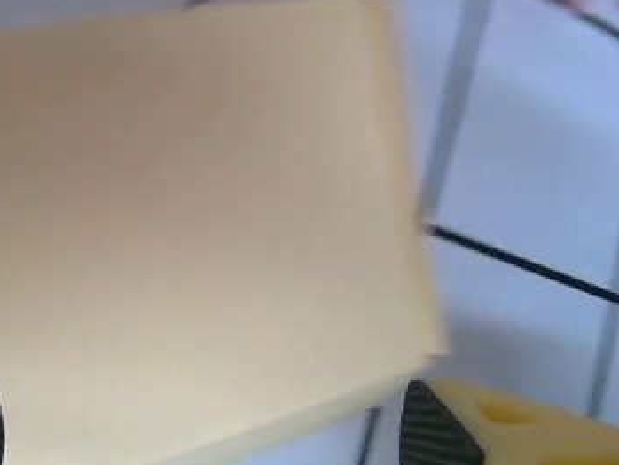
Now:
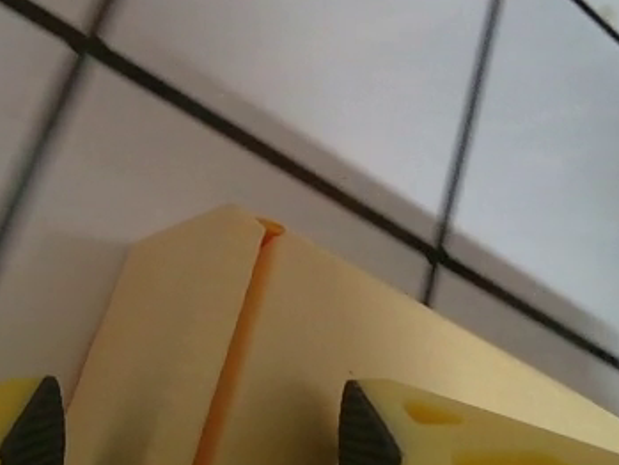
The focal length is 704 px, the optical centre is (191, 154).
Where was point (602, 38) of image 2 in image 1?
out of view
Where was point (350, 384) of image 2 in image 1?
on the gripper
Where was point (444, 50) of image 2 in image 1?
out of view
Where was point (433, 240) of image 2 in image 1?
out of view
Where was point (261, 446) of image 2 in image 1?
out of view
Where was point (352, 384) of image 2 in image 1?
on the gripper
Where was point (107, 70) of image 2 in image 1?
out of view
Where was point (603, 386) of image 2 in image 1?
out of view
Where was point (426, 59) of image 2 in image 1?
out of view
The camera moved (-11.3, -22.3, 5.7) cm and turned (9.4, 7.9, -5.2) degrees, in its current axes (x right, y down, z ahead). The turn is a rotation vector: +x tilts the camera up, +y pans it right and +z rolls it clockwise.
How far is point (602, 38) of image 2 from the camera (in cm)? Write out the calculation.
Same point in image 1: out of view, so can't triangulate
Estimated depth ≈ 22.2 cm
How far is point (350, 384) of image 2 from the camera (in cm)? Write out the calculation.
Same point in image 1: it moves with the camera, so can't triangulate
Estimated depth ≈ 8.9 cm
